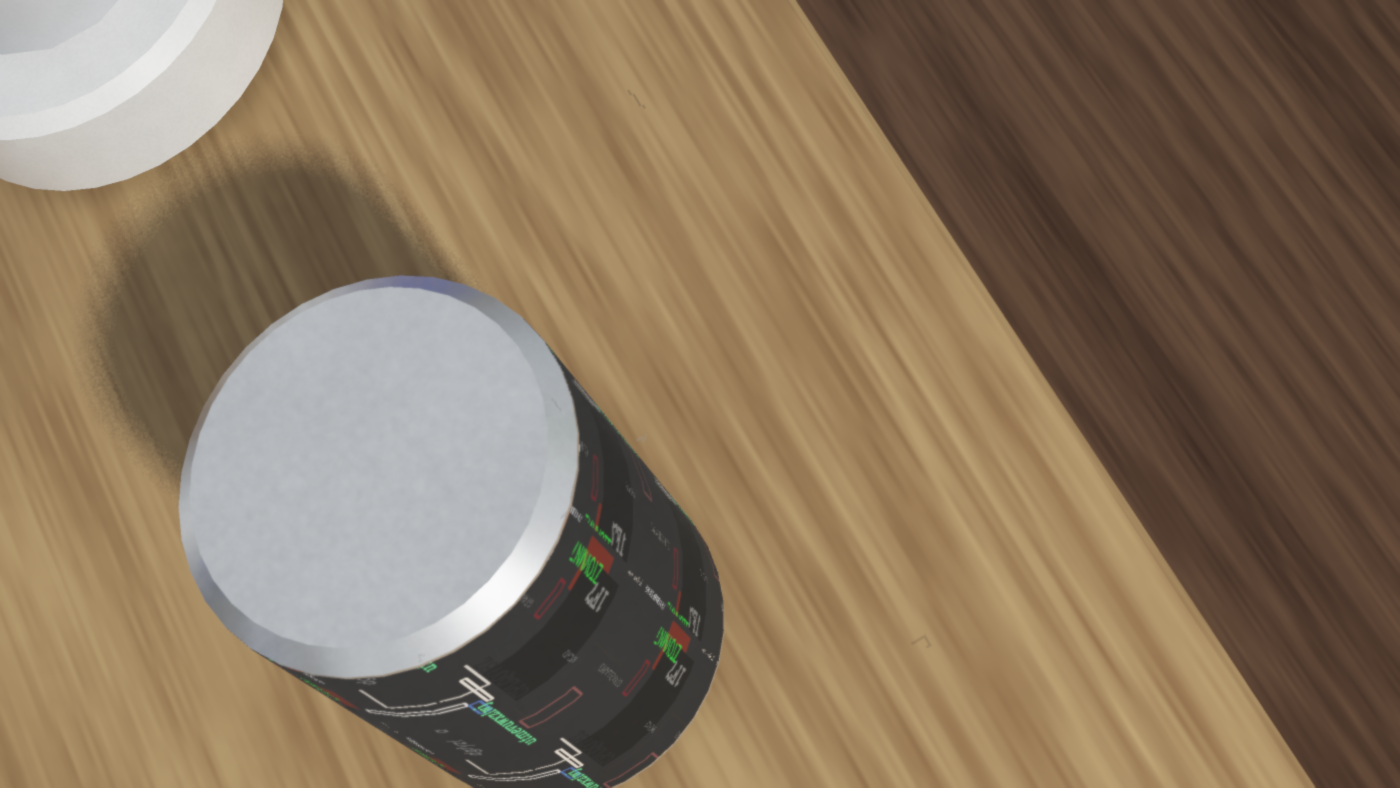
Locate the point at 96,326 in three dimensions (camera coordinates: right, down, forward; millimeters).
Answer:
(-144, -16, 567)

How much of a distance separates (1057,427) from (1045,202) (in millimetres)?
729

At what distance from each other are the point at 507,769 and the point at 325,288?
0.14 meters

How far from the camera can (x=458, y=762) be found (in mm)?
459

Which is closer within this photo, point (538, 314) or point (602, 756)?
point (602, 756)

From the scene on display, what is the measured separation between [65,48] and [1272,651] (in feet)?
2.33

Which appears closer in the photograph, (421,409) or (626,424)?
(421,409)

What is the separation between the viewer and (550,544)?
398 mm

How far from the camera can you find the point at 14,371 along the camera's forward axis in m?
0.57

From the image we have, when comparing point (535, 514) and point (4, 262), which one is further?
point (4, 262)

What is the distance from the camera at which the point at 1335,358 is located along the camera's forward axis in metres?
1.14

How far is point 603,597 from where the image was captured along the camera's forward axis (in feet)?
1.39

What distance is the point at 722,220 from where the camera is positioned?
1.752 feet

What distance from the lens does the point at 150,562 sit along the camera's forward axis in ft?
1.77

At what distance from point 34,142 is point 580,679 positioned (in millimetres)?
212

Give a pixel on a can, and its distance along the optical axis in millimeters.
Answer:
(450, 539), 399 millimeters

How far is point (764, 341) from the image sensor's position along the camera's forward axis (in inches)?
20.49

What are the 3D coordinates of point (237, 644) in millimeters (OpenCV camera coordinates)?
(-103, 56, 526)
